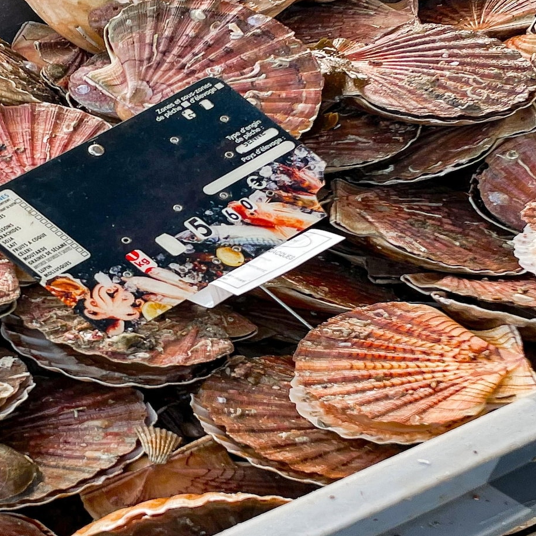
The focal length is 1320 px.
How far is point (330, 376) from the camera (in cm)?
57.0
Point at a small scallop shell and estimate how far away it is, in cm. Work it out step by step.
Position in the image: (404, 374)
Opposite edges: (291, 381), (531, 367)
Size in pixels = √((531 - 291)² + (381 - 367)²) = 240 px
Real size ≈ 10.2 cm
Depth = focal length · real size / size in pixels = 1320 · 10.2 / 240 = 56.1 cm
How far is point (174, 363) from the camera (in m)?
0.574
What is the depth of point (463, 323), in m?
0.597
